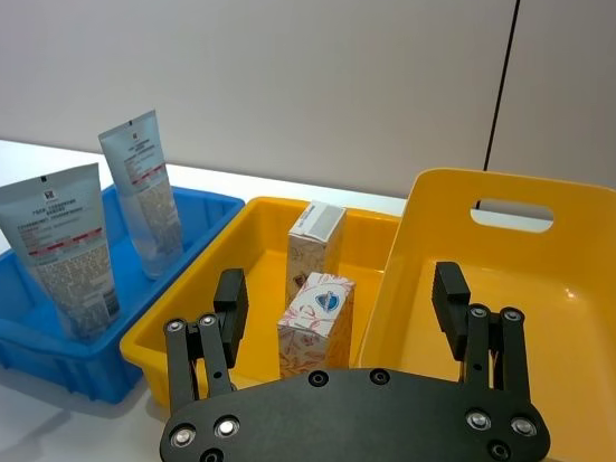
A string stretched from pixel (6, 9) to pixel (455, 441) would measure 862 millimeters.
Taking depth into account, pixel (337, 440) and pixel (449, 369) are 304 millimeters apart.
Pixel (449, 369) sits 379 millimeters from the camera.
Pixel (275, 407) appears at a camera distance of 116 millimeters.
